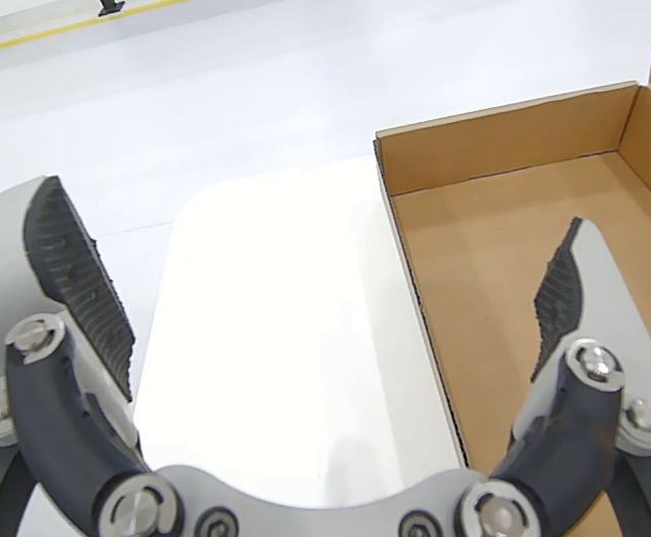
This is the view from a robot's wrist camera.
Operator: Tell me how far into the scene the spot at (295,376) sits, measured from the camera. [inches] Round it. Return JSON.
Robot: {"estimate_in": 13}
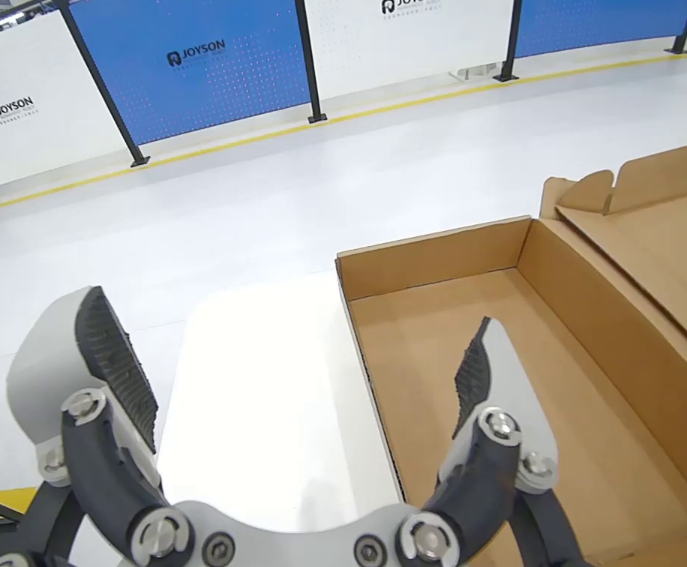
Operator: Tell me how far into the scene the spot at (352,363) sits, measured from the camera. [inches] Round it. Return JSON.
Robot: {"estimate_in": 14}
